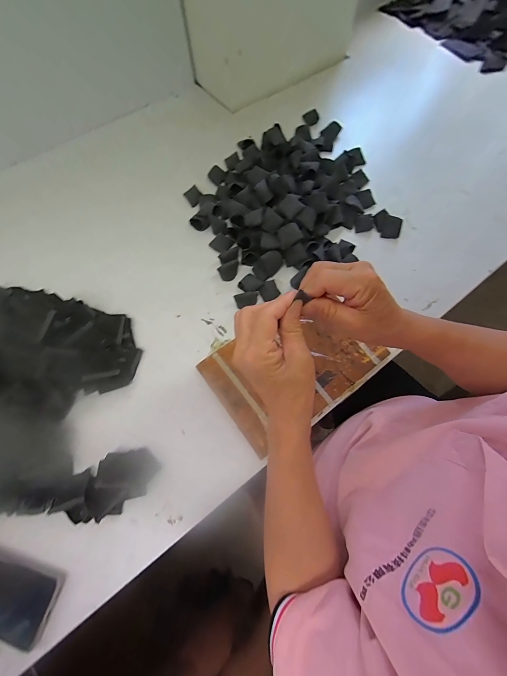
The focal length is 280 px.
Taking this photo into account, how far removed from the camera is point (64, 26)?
1.953 ft

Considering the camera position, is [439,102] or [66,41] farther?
[439,102]

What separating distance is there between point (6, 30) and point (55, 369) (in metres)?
0.74

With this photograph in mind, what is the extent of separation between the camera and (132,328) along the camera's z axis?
493 mm

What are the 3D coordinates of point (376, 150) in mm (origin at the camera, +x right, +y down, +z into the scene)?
(518, -785, 1157)

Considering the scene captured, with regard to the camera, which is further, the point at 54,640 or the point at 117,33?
the point at 117,33

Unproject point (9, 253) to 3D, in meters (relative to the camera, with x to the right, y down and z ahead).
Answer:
(-0.699, -0.243, 0.791)

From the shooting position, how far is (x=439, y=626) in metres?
0.15

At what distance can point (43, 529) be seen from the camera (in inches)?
14.60

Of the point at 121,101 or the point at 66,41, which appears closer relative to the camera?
the point at 66,41

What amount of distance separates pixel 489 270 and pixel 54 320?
768 millimetres

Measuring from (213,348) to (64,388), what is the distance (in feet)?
0.76

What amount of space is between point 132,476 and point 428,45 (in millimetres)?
1316

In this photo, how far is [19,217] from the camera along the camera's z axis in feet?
2.53

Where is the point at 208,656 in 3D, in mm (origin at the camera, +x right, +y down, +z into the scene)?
(-102, 718, 621)

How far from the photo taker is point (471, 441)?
235mm

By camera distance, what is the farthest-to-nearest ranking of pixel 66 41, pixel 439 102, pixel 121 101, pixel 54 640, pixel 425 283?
pixel 439 102 > pixel 121 101 > pixel 66 41 > pixel 425 283 > pixel 54 640

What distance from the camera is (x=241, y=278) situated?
1.729 feet

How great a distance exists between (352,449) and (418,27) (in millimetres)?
1200

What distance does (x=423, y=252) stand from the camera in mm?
546

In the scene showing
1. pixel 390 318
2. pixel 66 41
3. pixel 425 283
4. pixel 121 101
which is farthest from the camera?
pixel 121 101

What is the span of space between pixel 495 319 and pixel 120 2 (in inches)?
77.96

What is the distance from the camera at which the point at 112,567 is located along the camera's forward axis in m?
0.36
